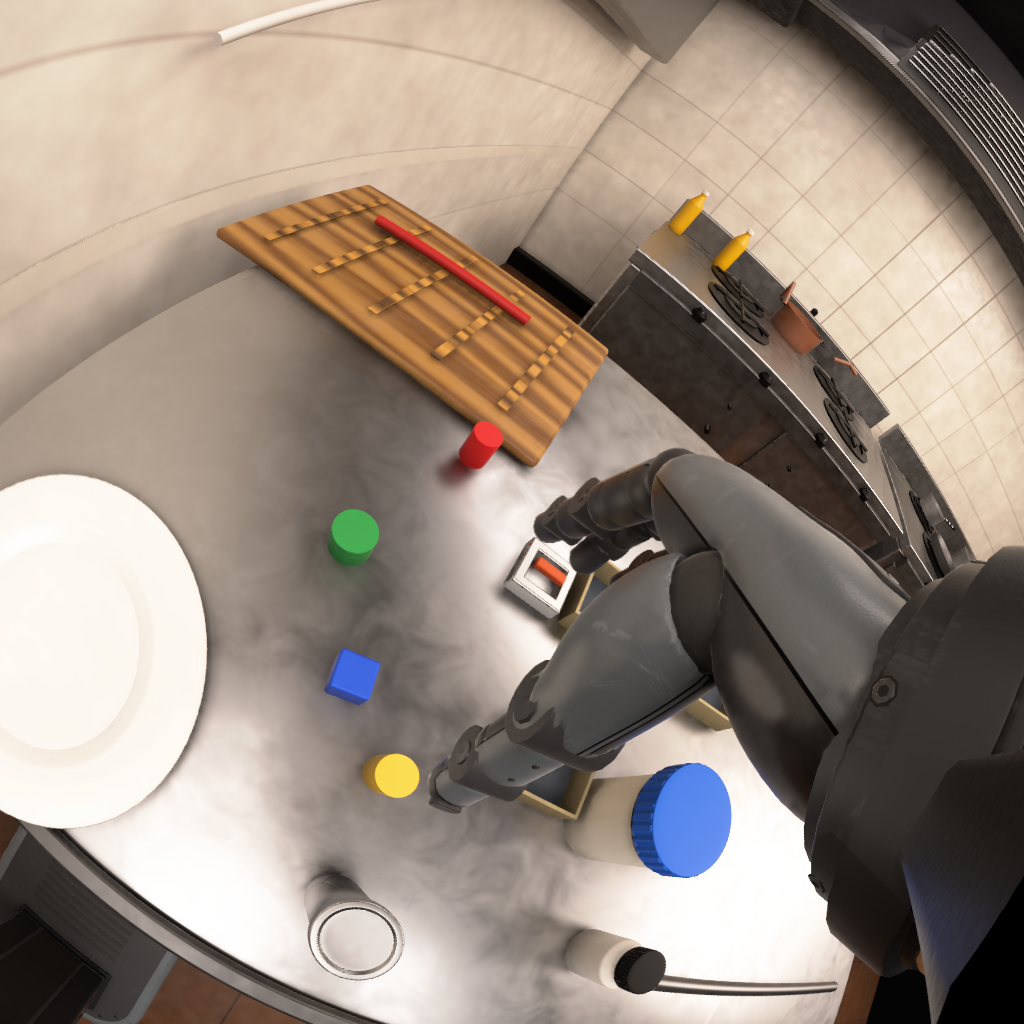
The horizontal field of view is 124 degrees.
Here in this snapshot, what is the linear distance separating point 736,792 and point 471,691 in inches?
15.71

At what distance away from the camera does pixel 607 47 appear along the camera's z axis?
122.3 centimetres

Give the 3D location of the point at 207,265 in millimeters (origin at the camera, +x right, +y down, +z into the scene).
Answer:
(-606, -490, 716)

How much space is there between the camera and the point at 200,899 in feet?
0.706

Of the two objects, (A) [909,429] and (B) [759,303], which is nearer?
(B) [759,303]

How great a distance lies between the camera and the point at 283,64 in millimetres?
464

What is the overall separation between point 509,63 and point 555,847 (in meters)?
1.729

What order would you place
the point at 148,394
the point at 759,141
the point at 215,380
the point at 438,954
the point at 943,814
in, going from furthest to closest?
the point at 759,141
the point at 215,380
the point at 148,394
the point at 438,954
the point at 943,814

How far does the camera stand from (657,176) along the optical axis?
81.69 inches

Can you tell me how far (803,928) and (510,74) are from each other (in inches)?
82.61

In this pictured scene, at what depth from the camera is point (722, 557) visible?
0.264ft

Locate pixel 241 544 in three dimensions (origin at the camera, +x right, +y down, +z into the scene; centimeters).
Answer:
(-24.3, 2.9, 37.7)

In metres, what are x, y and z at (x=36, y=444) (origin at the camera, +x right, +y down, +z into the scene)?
(-0.471, -0.067, 0.295)

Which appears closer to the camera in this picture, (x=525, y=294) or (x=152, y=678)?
(x=152, y=678)

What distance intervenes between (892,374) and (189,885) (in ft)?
11.150

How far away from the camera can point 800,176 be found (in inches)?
67.82

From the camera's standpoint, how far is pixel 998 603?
0.031 m

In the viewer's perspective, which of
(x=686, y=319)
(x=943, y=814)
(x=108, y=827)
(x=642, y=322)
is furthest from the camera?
(x=642, y=322)

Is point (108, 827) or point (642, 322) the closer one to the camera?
point (108, 827)

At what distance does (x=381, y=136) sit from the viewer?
852 millimetres

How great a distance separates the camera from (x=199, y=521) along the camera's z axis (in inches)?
14.37

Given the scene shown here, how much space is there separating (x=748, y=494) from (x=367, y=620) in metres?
0.376

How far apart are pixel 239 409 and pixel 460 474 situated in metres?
0.260
